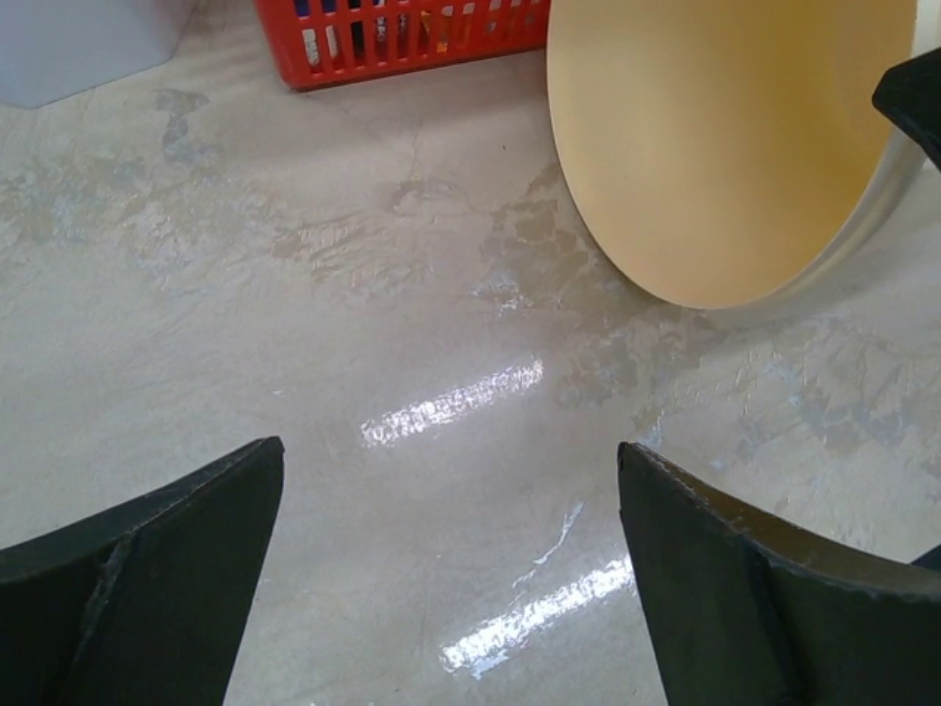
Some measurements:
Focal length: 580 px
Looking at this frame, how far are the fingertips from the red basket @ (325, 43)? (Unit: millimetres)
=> 297
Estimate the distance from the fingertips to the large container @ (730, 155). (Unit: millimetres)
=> 249
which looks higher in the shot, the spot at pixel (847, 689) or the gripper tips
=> the gripper tips
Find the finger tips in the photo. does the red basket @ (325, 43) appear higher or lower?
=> higher
